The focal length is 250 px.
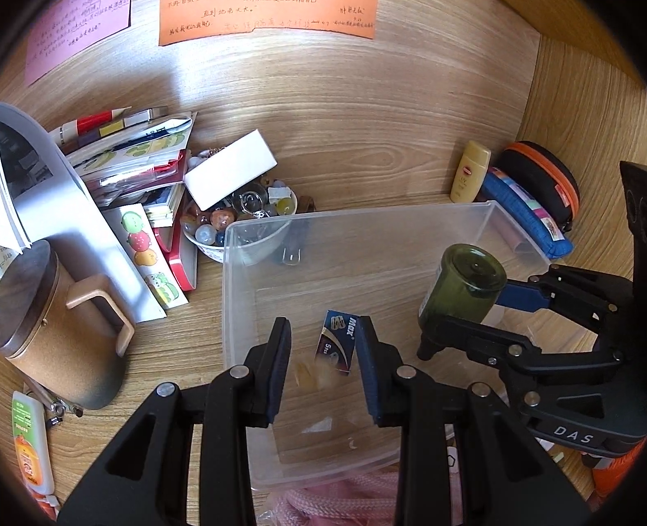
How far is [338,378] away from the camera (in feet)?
0.559

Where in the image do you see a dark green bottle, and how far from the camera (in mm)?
(464, 287), 112 mm

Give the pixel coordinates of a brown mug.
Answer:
[59, 324]

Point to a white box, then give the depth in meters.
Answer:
(231,173), 0.175 meters

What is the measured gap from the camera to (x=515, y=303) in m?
0.124

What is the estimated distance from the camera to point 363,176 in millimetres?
302

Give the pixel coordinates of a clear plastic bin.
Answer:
(366, 214)

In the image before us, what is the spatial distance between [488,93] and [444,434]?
414mm

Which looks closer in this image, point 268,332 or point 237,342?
point 237,342

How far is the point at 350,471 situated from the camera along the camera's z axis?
0.121 m

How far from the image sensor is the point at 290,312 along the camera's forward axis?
207 mm

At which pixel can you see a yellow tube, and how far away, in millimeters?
(472, 173), 295 millimeters

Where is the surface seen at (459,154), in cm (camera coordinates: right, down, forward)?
(21.0, -16.7, 32.1)

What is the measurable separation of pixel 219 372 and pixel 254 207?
0.134 m

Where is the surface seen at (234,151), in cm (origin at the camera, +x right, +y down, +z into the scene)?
(-6.7, -8.4, 16.7)

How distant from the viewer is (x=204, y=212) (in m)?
0.188

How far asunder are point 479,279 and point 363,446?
0.425ft

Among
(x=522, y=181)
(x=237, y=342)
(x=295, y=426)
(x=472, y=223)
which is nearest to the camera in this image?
(x=237, y=342)

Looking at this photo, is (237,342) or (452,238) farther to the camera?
(452,238)

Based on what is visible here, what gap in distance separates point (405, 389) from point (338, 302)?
0.482ft

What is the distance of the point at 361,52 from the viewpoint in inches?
7.38

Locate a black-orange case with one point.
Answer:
[546, 177]

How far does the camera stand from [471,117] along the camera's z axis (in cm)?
27.5
